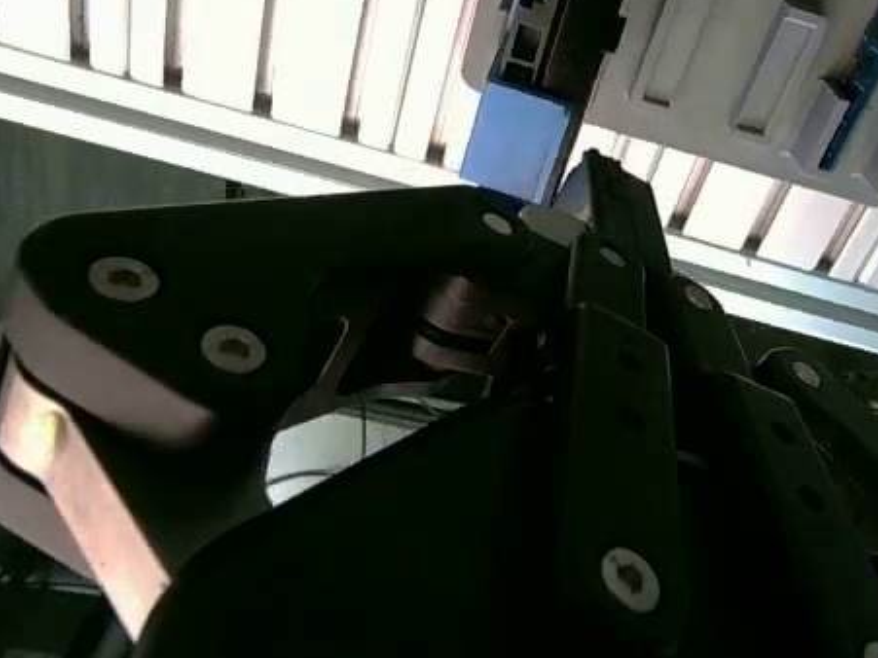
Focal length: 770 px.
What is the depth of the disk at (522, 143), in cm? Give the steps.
True span ≈ 2.0 cm
Edge pixels: (474, 129), (558, 154)
Span in pixels = √((558 - 474)² + (154 - 129)²) = 88 px
Depth = focal length · true span / span in pixels = 770 · 2.0 / 88 = 17.5 cm
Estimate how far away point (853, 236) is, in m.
0.372
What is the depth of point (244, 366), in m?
0.075
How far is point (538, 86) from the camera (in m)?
0.178
